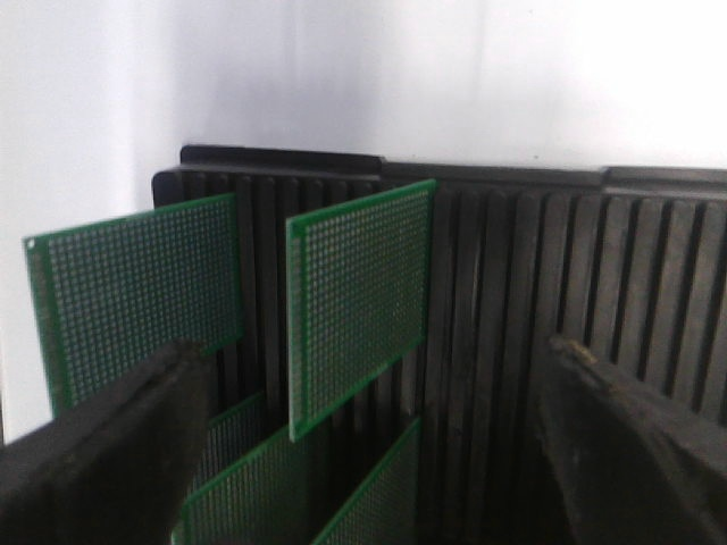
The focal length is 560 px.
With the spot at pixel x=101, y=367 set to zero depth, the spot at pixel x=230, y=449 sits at 1.6 inches.
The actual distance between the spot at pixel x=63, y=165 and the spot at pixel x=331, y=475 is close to 7.5 inches.
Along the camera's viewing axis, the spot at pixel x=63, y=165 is 10.6 inches out.
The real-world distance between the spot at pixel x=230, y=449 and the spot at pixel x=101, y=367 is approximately 2.6 inches.
